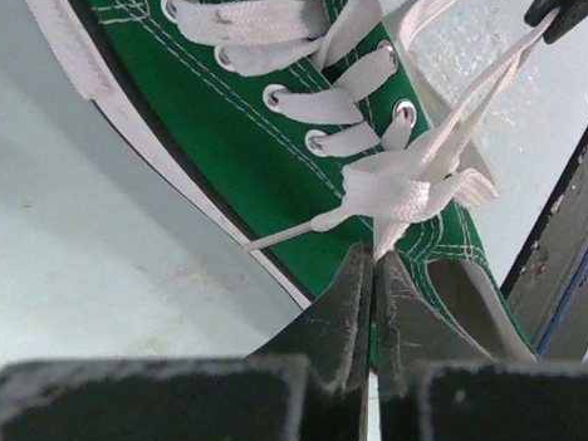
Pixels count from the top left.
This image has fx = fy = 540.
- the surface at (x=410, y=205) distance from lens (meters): 0.12
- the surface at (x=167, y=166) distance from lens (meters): 0.17
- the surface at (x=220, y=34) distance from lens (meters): 0.14
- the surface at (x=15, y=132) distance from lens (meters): 0.16
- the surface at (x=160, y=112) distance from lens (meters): 0.16
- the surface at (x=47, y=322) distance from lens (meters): 0.18
